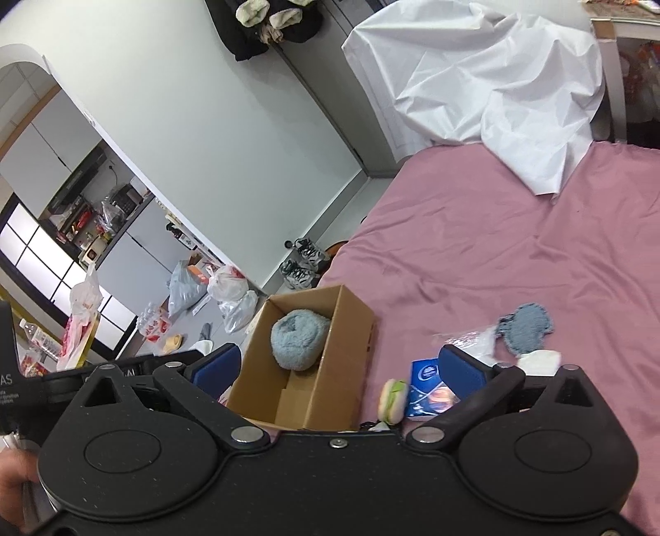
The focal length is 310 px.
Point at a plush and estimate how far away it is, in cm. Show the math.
Position in the image: (299, 335)
Edge pixels: (288, 369), (305, 309)
Span in the image = √((305 - 288)² + (369 - 309)²) = 62 px
True span ≈ 9.3 cm
Depth = focal length · true span / span in the image = 310 · 9.3 / 62 = 46.5 cm
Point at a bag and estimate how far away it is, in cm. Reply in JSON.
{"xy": [186, 291], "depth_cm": 199.4}
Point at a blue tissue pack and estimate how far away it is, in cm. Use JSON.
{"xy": [429, 397], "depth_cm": 30.6}
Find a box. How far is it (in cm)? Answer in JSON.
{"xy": [321, 397], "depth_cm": 31.7}
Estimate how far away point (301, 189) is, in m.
1.560
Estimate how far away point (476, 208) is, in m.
0.470
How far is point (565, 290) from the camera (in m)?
0.292
